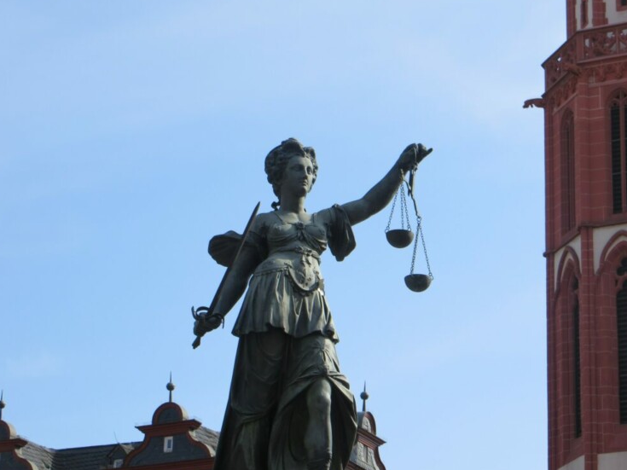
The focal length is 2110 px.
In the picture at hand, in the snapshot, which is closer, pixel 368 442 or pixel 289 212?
pixel 289 212

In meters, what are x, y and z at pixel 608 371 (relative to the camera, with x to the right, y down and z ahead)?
(9.89, 4.57, 70.61)

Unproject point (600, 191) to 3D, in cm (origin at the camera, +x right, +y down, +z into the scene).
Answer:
(990, -150, 7280)

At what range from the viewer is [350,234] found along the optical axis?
1291cm

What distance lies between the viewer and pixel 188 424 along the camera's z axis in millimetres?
48819

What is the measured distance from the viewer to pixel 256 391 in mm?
12306

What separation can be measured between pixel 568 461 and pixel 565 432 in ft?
3.32

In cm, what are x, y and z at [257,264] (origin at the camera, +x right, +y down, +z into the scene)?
(-34, 18, 1289)

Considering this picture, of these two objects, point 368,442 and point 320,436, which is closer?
point 320,436

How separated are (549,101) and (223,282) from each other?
63572 millimetres

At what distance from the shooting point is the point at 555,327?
7405 cm

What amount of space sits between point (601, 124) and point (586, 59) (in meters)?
2.34

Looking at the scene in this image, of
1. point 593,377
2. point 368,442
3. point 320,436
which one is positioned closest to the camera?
point 320,436

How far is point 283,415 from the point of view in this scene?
12.2 metres

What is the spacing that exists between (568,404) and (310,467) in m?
61.0

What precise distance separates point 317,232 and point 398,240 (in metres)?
0.68

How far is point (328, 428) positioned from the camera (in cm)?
1202

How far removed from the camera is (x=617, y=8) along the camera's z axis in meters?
74.1

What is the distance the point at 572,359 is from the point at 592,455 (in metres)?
4.53

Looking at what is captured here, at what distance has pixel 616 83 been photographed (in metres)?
72.8

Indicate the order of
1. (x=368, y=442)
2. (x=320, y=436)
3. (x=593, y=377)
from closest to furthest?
(x=320, y=436), (x=368, y=442), (x=593, y=377)

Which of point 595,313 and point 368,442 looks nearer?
point 368,442

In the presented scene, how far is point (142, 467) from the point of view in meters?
48.8
